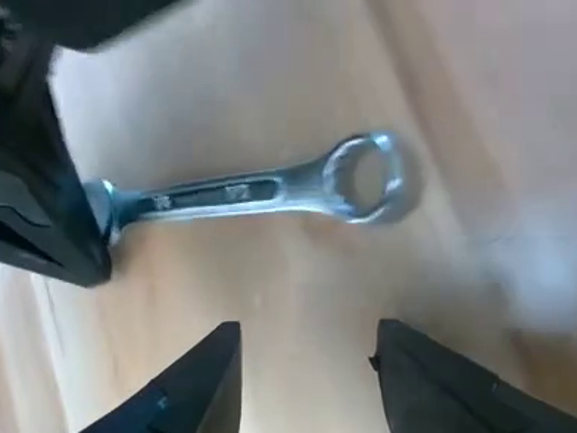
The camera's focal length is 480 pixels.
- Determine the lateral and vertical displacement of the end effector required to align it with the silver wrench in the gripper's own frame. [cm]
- left 0.4cm, then up 3.1cm
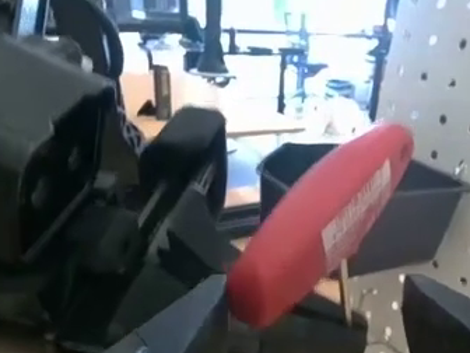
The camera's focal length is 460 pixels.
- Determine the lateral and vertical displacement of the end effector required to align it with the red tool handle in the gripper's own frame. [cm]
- left 0.4cm, then up 1.5cm
